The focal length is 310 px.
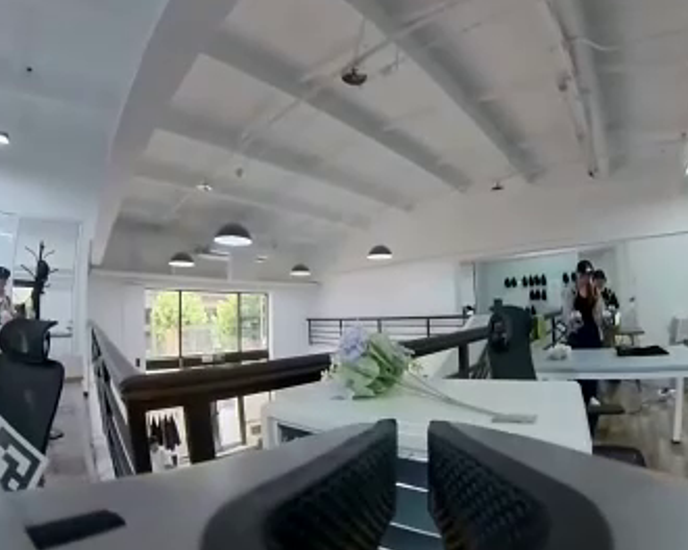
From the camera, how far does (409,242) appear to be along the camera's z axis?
7.25m

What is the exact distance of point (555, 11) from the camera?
5.526ft

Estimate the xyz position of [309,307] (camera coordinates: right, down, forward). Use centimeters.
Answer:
(-95.9, 88.6, 877.5)

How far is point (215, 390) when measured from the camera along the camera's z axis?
82.2 cm

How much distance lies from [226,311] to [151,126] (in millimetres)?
7487

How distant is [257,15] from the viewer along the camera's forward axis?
2461mm

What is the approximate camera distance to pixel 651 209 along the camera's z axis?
3.80 meters

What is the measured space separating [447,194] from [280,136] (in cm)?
380.6

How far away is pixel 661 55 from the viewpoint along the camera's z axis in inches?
67.34

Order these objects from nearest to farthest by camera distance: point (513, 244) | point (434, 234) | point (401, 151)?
1. point (401, 151)
2. point (513, 244)
3. point (434, 234)

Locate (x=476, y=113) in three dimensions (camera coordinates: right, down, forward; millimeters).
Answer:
(1632, -2117, 3529)

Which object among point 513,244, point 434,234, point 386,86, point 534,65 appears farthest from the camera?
point 434,234

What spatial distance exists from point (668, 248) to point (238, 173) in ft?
24.32

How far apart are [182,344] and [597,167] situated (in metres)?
10.01

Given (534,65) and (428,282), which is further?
(428,282)

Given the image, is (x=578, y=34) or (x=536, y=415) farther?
(x=578, y=34)

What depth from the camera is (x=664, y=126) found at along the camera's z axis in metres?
2.71

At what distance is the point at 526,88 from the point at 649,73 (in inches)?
57.46

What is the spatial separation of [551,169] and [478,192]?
168.3cm

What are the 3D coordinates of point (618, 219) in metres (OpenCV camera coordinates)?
(4.906, -1.032, 4.283)

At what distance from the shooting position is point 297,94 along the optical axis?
350.9 cm

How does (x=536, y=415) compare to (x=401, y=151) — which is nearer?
(x=536, y=415)

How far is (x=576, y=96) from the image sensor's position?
100.56 inches
